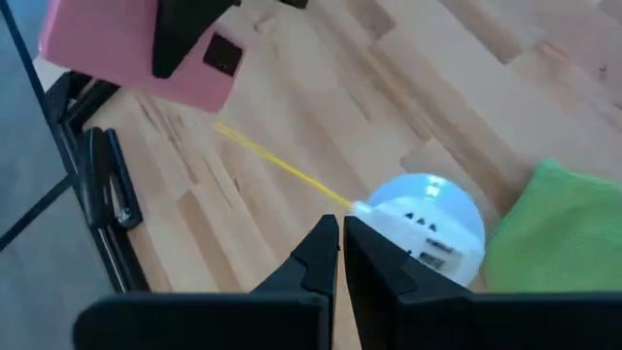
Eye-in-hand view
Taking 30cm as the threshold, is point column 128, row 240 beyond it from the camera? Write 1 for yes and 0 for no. 1
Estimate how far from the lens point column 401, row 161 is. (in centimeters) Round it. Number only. 33
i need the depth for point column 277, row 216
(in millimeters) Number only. 372
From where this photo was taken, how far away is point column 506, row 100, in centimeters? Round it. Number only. 30
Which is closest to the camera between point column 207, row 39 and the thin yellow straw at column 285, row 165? point column 207, row 39
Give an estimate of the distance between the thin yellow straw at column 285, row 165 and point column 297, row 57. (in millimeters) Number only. 132
